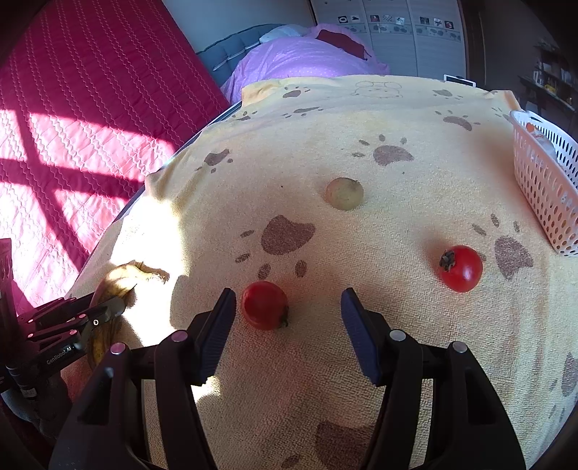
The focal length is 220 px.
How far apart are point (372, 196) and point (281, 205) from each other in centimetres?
8.1

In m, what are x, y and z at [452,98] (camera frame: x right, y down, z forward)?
(0.314, -0.263, 0.269)

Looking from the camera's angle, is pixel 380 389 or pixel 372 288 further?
pixel 372 288

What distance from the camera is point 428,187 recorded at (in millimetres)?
166

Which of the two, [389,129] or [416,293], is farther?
[389,129]

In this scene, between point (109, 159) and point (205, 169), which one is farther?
point (109, 159)

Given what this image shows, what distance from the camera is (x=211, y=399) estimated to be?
105 millimetres

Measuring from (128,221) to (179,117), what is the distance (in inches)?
31.66

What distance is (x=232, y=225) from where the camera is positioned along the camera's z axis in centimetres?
20.1

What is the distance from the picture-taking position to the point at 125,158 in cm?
67.7

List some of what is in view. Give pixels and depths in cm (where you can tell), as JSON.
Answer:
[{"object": "pale round fruit", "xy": [344, 193], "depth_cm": 16.3}, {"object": "white perforated basket", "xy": [542, 181]}, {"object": "red tomato", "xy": [263, 304], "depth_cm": 12.2}]

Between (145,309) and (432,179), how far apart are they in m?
0.287

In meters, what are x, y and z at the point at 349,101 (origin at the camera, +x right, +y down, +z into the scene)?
(0.107, -0.230, 0.314)

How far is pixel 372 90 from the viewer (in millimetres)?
338

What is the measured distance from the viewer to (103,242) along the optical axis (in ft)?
0.833

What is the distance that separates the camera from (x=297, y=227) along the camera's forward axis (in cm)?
17.8

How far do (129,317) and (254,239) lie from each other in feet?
0.467

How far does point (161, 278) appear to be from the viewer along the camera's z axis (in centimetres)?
18.1
